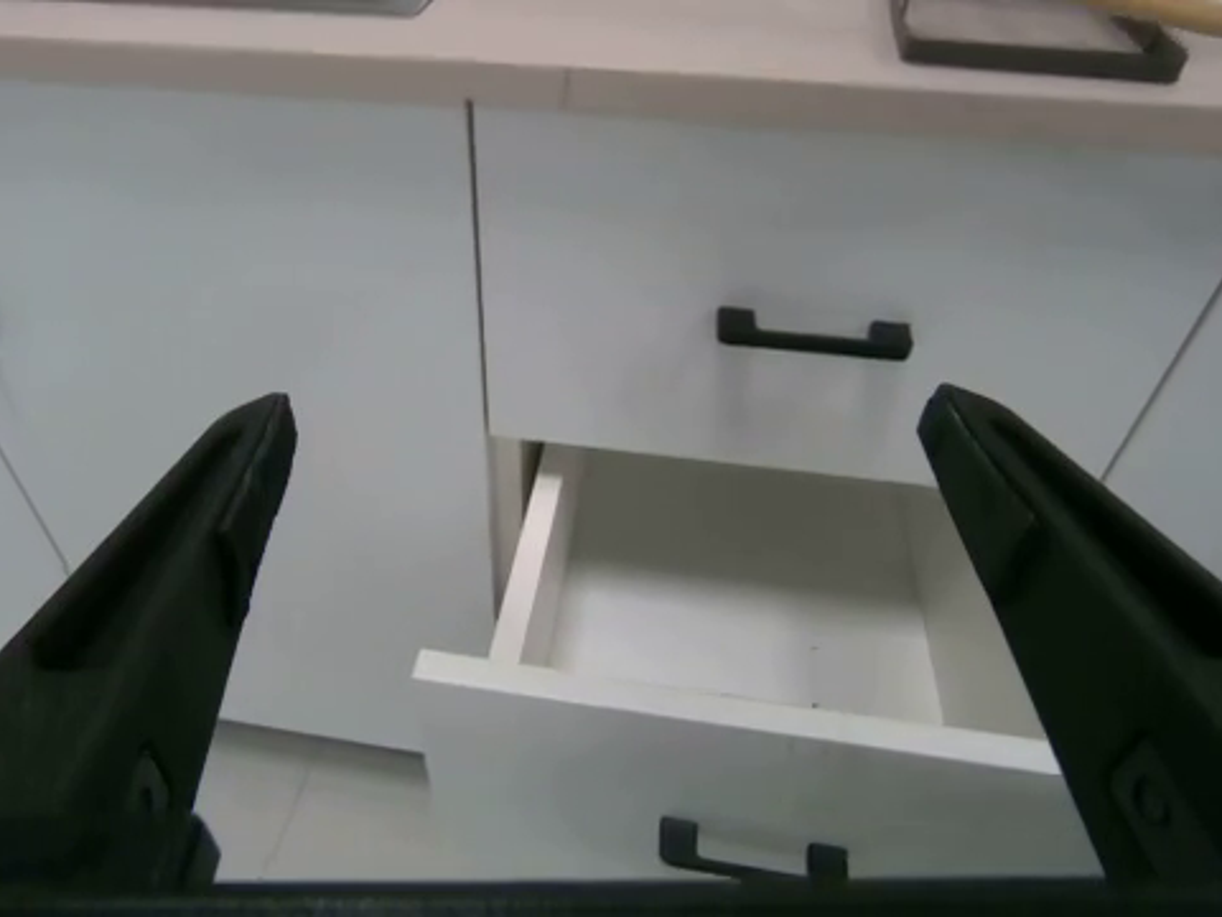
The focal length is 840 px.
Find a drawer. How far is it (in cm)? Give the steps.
Location: (1047, 253)
Edges: (484, 281), (1190, 328)
Apparent size = √((1190 - 484)² + (328 - 281)²) = 708 px
Actual size ≈ 36.6 cm
Depth = focal length · actual size / apparent size = 840 · 36.6 / 708 = 43.4 cm
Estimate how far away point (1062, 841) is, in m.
0.402
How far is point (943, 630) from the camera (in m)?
0.608
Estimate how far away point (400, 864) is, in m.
0.829
